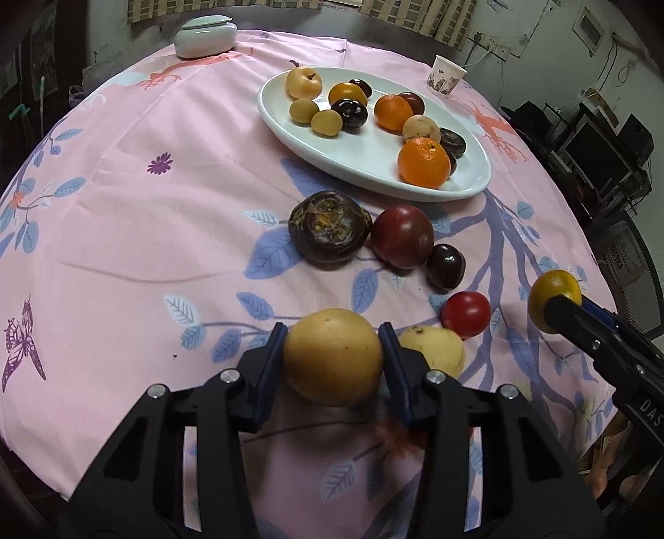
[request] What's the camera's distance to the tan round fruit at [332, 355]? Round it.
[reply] About 9 centimeters from the camera.
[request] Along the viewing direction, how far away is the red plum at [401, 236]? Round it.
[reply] 14 centimeters.
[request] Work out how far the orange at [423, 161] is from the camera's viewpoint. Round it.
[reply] Its depth is about 18 centimeters.
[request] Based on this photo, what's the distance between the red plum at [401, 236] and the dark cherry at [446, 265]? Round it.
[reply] 4 centimeters or so.
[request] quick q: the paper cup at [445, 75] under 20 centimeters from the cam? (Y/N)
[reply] N
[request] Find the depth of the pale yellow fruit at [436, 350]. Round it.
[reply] About 11 centimeters.
